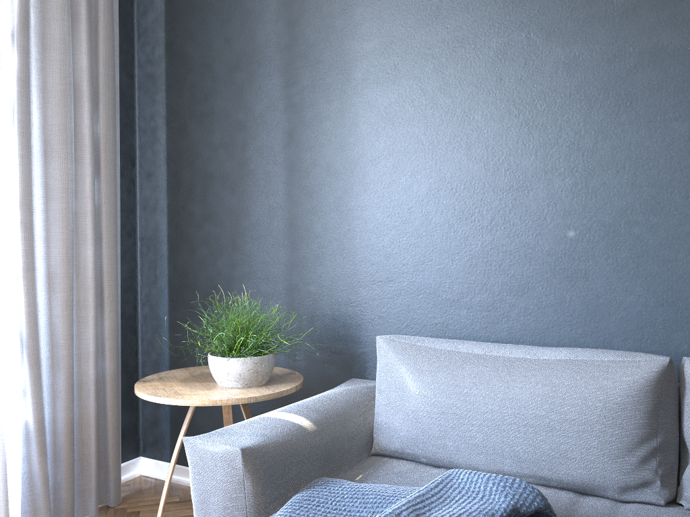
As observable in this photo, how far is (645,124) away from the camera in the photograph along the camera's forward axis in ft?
5.99

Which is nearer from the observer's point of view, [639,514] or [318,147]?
[639,514]

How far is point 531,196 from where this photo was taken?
1992 millimetres

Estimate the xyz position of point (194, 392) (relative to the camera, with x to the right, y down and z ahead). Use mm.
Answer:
(-497, 410, 1973)

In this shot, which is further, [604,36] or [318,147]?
[318,147]

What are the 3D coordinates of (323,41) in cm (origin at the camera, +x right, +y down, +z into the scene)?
(-9, -90, 236)

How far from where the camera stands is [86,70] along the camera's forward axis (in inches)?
92.4

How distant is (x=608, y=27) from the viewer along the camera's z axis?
1.87 m

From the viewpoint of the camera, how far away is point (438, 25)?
6.99 feet

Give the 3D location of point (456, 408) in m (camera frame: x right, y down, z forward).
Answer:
(0.32, 0.40, 1.72)

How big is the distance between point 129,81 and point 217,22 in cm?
54

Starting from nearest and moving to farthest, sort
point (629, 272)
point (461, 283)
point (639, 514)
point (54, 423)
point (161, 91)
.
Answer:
point (639, 514)
point (629, 272)
point (461, 283)
point (54, 423)
point (161, 91)

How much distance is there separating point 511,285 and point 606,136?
56 centimetres

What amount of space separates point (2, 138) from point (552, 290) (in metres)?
1.94

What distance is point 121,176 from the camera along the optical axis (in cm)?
279

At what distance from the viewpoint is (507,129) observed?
2.02 metres

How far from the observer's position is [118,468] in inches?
99.2

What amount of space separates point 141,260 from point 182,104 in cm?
77

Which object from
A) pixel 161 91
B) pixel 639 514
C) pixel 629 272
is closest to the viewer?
pixel 639 514

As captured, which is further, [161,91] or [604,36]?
[161,91]

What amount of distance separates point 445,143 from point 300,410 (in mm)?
1059

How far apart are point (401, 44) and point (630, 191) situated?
96 cm

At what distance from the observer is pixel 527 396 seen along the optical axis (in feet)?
5.39
